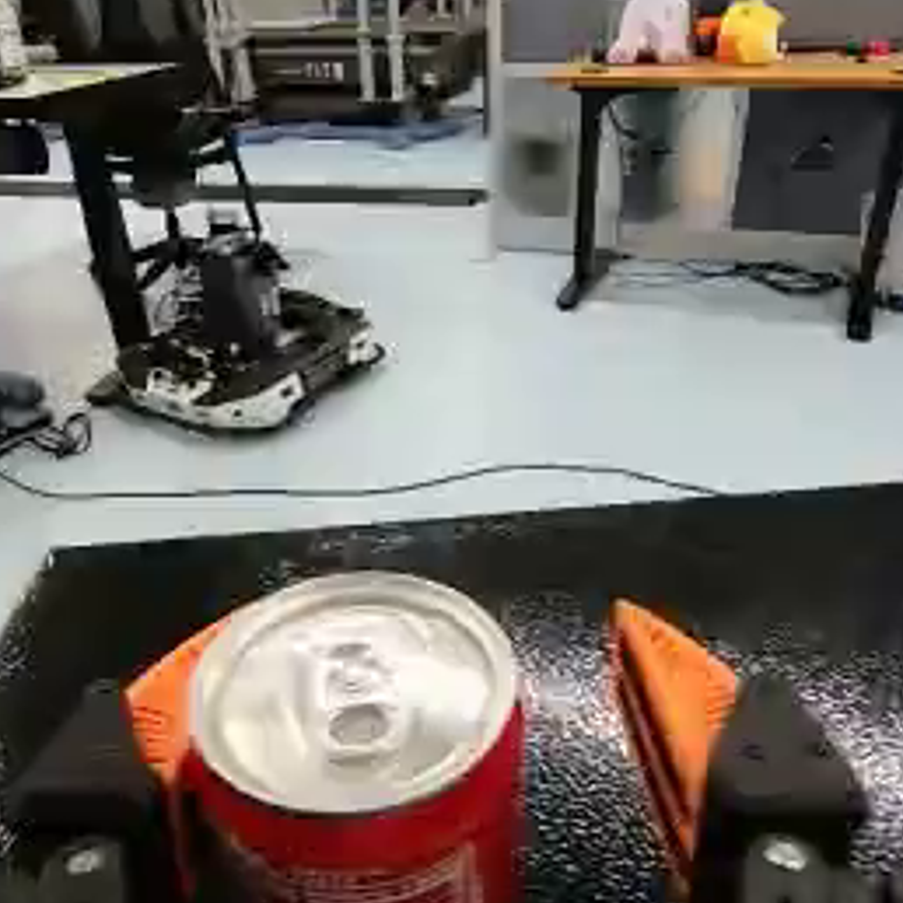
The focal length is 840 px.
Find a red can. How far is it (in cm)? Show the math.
Pixel: (355, 715)
Endpoints: (225, 850), (516, 850)
Apparent span = 516 - 225 = 291 px
Real span ≈ 5.3 cm
Depth = focal length × real span / apparent span = 840 × 5.3 / 291 = 15.3 cm
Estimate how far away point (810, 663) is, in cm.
29.0
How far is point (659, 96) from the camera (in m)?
2.77
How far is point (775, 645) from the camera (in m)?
0.30
